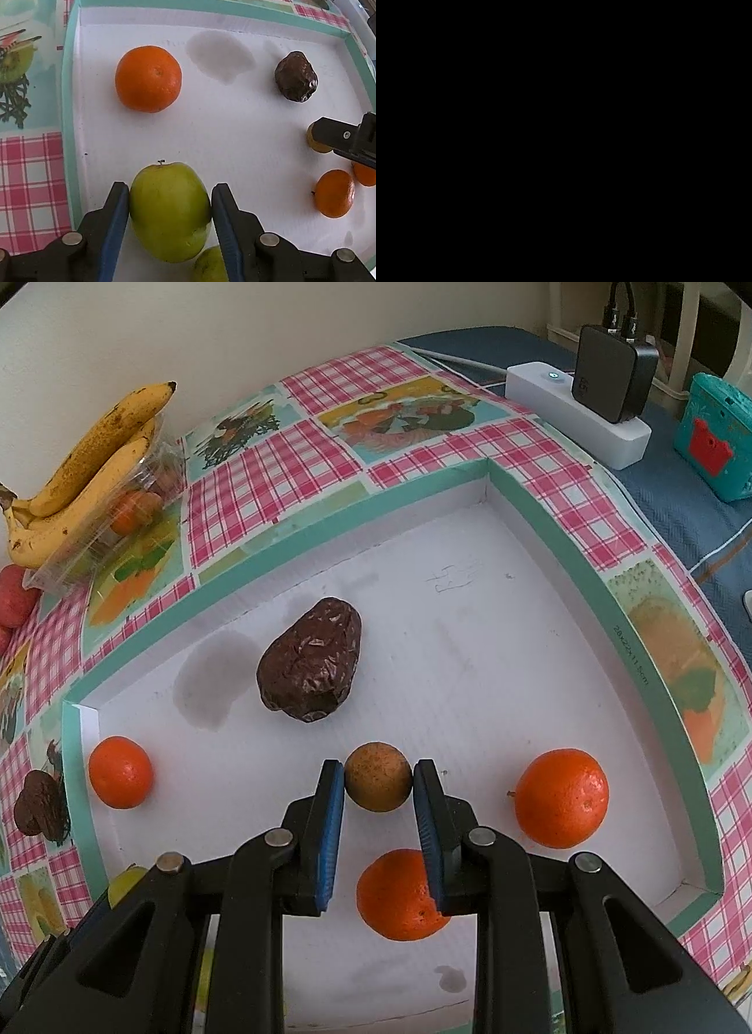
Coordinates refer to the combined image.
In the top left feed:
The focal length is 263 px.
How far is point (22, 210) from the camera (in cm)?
12.4
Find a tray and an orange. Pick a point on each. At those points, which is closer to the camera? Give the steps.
Tray: pixel (246, 26), depth: about 21.5 cm
Orange: pixel (148, 78), depth: about 13.8 cm
Depths: 13.8 < 21.5
Closer to the camera: orange
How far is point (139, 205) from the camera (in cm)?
10.4
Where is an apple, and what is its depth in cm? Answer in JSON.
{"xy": [169, 210], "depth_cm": 9.9}
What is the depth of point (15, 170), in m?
0.131
